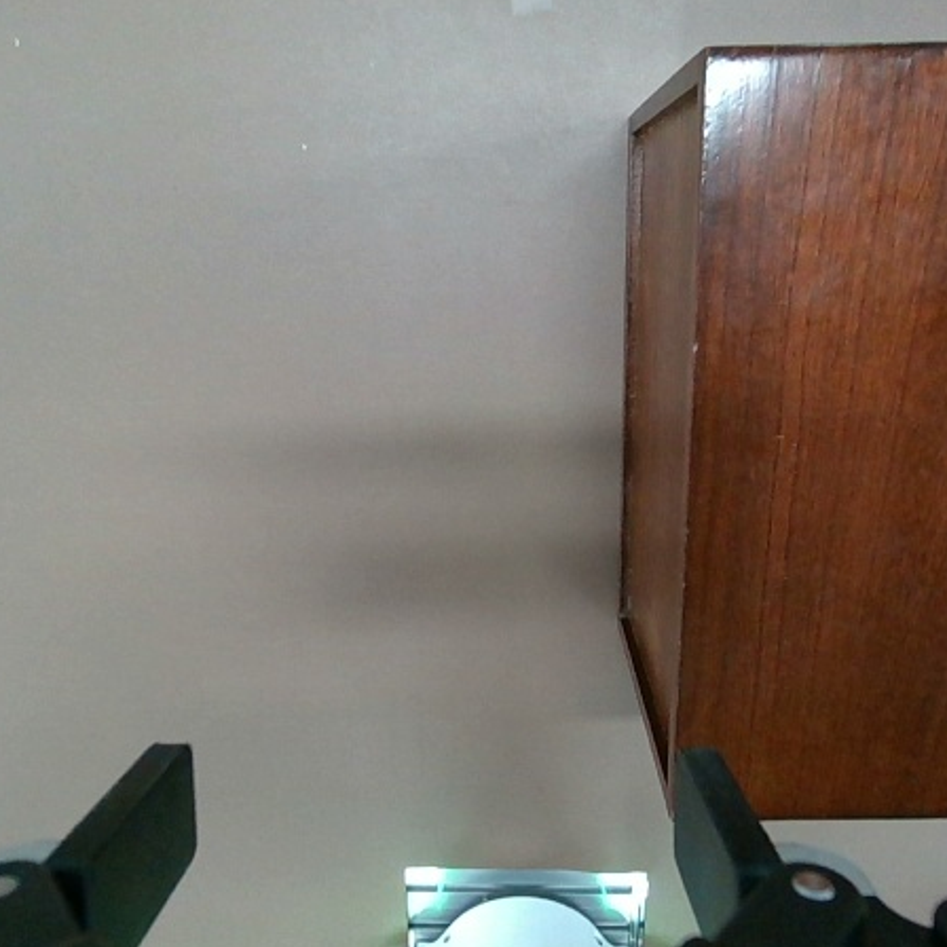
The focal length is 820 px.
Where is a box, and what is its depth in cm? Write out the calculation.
Position in the image: (903, 432)
Opposite edges: (886, 47), (886, 816)
Span in the image = 816 - 47 = 769 px
Actual span ≈ 34.2 cm
Distance = focal length * actual span / span in the image = 820 * 34.2 / 769 = 36.5 cm
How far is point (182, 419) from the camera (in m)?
0.564
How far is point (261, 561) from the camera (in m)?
0.592
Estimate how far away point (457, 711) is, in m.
0.622
